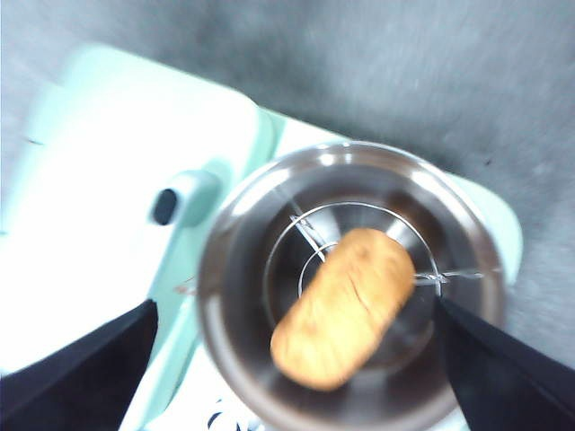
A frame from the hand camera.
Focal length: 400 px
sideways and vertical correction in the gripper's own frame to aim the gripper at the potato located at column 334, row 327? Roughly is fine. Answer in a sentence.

You'd move 1 in to the right and 2 in down.

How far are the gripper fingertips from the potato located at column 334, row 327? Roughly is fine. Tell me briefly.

About 3 in from the potato located at column 334, row 327.

